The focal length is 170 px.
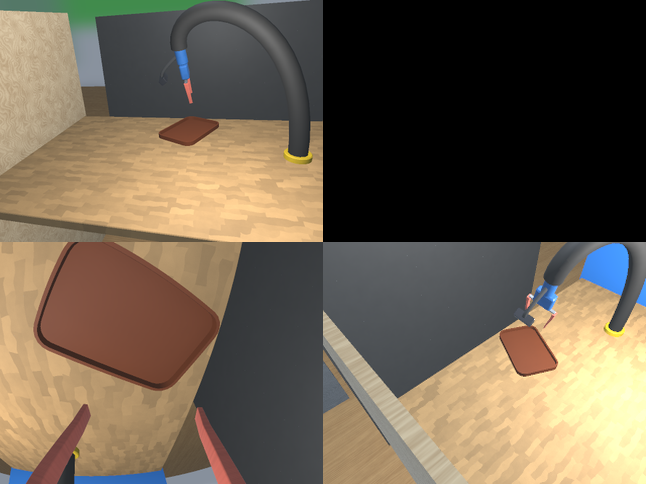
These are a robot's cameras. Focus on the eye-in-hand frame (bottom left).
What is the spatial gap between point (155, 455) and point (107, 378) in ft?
1.351

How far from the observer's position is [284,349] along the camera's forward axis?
18.19 inches

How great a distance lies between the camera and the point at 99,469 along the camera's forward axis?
55.2 centimetres

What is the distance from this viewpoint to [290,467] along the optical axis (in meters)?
0.372

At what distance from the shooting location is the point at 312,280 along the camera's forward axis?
31.2 centimetres

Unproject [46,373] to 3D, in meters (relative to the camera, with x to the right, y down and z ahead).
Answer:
(-0.213, 0.017, 0.256)

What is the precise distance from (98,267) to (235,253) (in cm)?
21.1

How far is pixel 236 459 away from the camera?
0.656m

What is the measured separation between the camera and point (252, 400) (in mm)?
608

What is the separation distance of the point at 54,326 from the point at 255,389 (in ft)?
2.250

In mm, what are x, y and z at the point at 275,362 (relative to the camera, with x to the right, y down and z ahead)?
(408, -3, 502)

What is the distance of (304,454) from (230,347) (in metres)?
0.573

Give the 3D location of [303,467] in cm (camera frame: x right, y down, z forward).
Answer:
(46.5, 33.6, 32.1)

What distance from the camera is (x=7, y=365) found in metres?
0.221

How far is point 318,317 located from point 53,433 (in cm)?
82.1

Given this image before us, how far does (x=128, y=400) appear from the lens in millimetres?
346

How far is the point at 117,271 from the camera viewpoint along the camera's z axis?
19.5 cm
